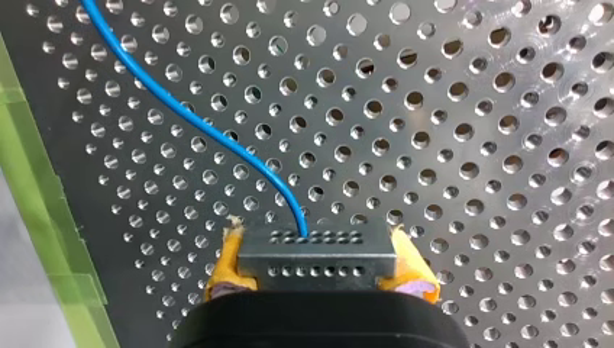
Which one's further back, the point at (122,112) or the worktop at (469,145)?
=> The point at (122,112), it's more distant.
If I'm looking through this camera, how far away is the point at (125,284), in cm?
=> That's 29.9 centimetres.
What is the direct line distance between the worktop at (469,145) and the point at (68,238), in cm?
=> Approximately 26.0 centimetres.
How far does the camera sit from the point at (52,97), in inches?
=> That's 10.1 inches.
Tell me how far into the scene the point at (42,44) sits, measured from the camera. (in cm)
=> It's about 24.5 centimetres away.
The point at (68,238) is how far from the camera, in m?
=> Roughly 0.295 metres from the viewpoint.
